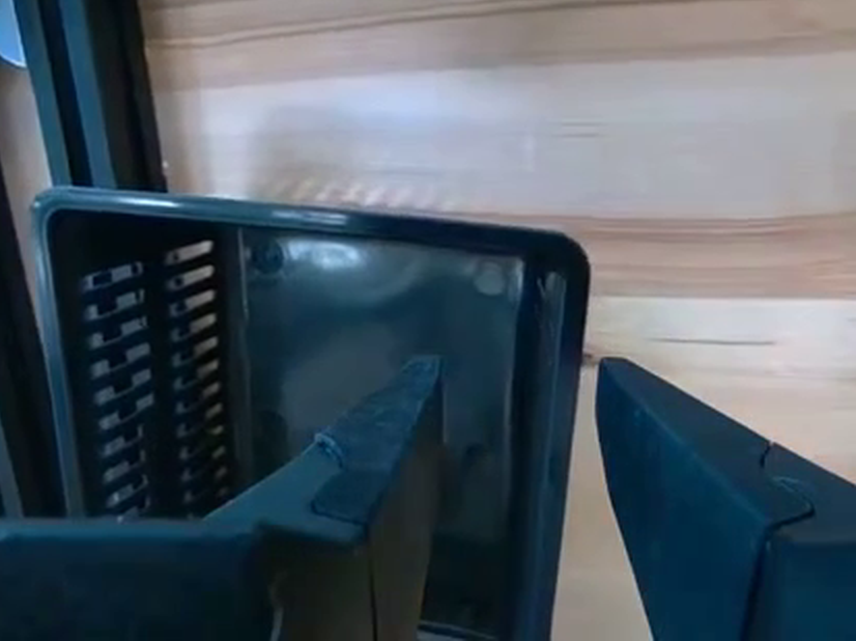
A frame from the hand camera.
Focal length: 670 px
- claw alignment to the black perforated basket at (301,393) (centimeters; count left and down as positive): [5.8, 4.1]
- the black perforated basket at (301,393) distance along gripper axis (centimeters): 7.1
